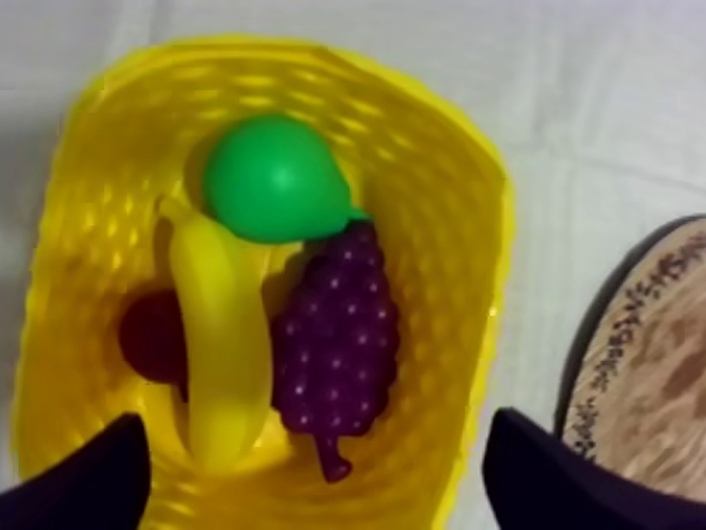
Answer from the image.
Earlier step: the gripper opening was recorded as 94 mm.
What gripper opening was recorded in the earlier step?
94 mm

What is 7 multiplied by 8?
7 multiplied by 8 is 56.

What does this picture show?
A yellow basket holding several toy fruits is seen from above on a white surface.

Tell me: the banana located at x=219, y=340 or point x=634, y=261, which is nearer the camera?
The banana located at x=219, y=340.

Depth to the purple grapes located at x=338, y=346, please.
About 27.2 centimetres.

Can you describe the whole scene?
A yellow basket with a textured inside sits on a white cloth-like surface and holds a green pear-shaped toy, a yellow banana, a bunch of purple grapes and a round dark red item. Part of a round, beige and brown object with a patterned border is visible at the right. Two dark gripper fingers reach in from the bottom of the view.

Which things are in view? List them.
Yellow basket, banana, purple grapes, green pear-shaped toy, round red item, patterned round object, gripper fingers

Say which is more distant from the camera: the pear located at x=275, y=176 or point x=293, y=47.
The pear located at x=275, y=176.

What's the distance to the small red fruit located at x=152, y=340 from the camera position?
About 26.5 centimetres.

